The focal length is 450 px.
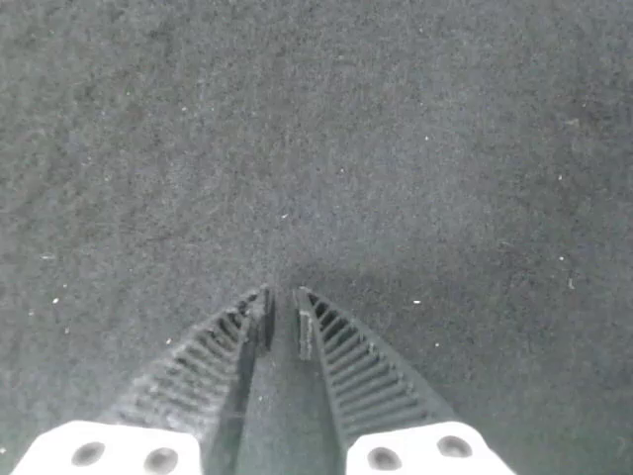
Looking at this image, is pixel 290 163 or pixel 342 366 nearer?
pixel 342 366

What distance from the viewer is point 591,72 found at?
0.140 meters

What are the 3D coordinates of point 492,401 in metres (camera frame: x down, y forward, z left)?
(0.050, 0.133, -0.054)

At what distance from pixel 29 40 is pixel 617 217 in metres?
0.189

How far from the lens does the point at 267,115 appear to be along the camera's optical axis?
138 mm

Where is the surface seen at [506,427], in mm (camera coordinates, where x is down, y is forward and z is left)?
(57, 133, -58)

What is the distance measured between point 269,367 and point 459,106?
0.320ft

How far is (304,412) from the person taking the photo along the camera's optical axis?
0.129 meters

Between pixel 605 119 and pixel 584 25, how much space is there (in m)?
0.031

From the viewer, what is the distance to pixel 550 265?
0.137m

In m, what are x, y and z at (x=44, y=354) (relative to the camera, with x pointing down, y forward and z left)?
(0.035, 0.131, 0.078)

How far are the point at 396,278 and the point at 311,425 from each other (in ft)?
0.161

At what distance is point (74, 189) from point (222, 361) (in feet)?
0.251

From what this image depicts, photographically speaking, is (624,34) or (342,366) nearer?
(342,366)

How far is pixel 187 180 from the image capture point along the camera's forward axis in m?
0.136

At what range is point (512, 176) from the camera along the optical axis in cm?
13.8

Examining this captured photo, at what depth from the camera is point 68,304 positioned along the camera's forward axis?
0.435 feet

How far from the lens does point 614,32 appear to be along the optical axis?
0.140m

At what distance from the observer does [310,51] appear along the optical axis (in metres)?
0.139

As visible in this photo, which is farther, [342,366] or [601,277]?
[601,277]

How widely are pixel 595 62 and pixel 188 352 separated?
0.146m
